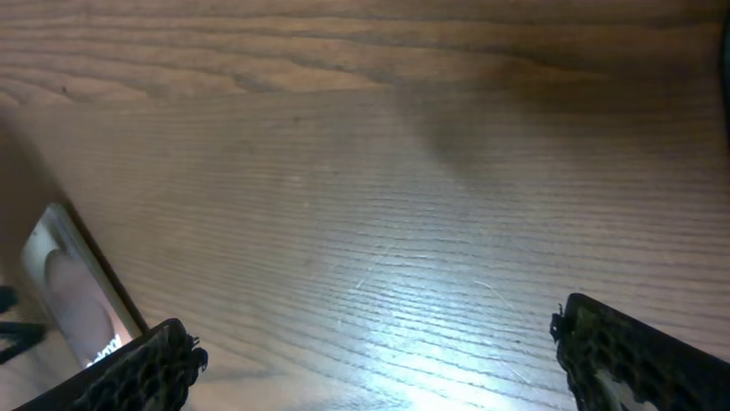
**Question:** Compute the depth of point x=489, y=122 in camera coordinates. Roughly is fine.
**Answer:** 18 cm

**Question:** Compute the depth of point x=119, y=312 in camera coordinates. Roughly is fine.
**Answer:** 28 cm

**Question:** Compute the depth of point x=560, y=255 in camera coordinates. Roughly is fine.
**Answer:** 18 cm

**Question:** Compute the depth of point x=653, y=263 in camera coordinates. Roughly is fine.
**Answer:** 16 cm

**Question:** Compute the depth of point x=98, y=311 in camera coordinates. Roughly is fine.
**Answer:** 30 cm

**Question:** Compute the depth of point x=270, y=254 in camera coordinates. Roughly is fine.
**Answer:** 24 cm

